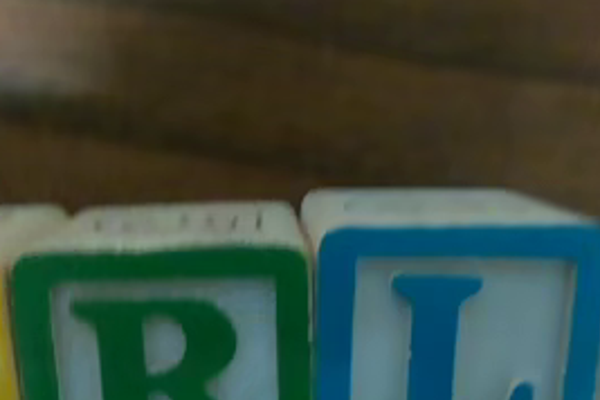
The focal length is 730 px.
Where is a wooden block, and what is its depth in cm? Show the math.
Location: (461, 270)
Edges: (317, 342), (598, 342)
Apparent span = 598 - 317 = 281 px
Real span ≈ 2.9 cm
Depth = focal length × real span / apparent span = 730 × 2.9 / 281 = 7.5 cm
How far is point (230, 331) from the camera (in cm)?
7.3
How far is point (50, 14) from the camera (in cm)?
9.5
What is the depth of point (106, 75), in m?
0.097
